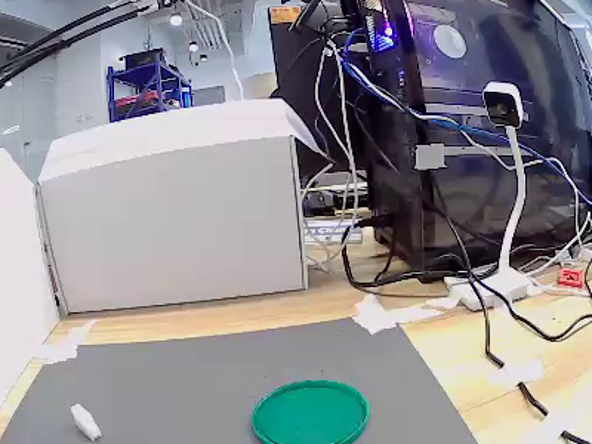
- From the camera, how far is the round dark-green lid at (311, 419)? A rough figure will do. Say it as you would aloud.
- twenty-eight centimetres
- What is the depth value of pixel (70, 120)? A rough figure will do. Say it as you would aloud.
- three hundred forty-four centimetres
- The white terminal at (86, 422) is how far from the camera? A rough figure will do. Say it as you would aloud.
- twenty-five centimetres
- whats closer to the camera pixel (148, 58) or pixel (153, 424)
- pixel (153, 424)
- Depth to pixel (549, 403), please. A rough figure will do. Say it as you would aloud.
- twenty-three centimetres
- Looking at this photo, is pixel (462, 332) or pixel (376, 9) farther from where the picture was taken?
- pixel (376, 9)
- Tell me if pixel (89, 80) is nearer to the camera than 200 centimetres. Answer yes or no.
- no
